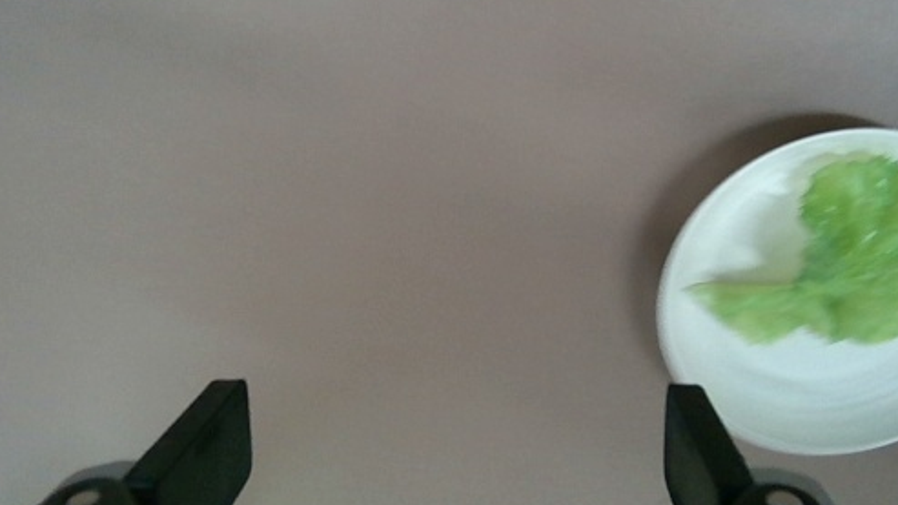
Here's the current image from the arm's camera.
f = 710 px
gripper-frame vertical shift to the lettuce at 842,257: 27 millimeters down.
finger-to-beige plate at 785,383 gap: 387 millimeters.
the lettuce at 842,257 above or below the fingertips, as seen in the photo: Above.
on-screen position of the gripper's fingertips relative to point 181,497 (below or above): Above.
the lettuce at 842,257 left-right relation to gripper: Right.
